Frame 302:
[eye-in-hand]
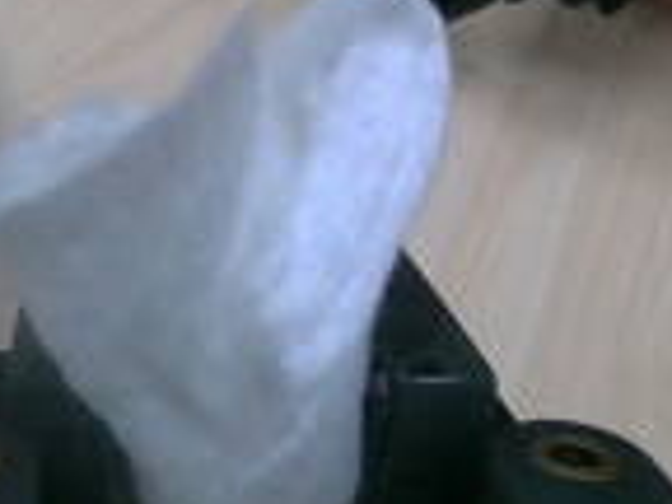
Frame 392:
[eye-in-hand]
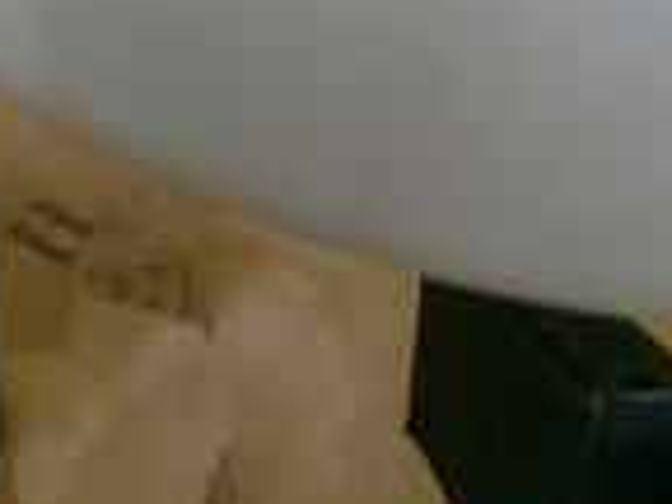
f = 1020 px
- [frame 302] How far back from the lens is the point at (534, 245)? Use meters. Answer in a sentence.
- The range from the camera to the point at (534, 245) is 0.304 m.
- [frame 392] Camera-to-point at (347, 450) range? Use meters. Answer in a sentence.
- The camera sees the point at (347, 450) at a depth of 0.221 m.
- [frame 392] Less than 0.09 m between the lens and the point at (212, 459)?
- No
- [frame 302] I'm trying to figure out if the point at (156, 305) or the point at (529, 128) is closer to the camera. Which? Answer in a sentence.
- Looking at the point at (156, 305) and the point at (529, 128), the camera sits closer to the point at (156, 305).
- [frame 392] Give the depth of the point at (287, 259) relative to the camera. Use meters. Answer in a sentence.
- Seen from the camera, the point at (287, 259) lies at a depth of 0.235 m.
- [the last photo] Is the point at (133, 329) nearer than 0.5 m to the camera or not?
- Yes
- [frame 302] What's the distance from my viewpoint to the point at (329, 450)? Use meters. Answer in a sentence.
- The z-distance from the camera to the point at (329, 450) is 0.081 m.
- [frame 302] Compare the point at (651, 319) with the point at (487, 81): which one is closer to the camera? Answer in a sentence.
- In the comparison between the point at (651, 319) and the point at (487, 81), the closer to the camera is the point at (651, 319).
